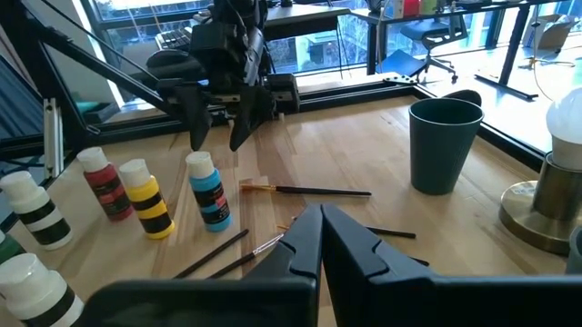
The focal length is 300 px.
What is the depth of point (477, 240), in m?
0.31
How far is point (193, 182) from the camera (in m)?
0.33
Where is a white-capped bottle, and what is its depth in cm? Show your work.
Position in the image: (35, 209)
Edge pixels: (11, 174), (61, 246)
Size in pixels = √((61 − 11)² + (246 − 174)²) = 88 px
Actual size ≈ 10.1 cm
Distance from the camera = focal length × actual size / size in pixels = 300 × 10.1 / 88 = 34.4 cm
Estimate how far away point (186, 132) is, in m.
0.62
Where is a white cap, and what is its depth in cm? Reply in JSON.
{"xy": [198, 160], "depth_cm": 31.4}
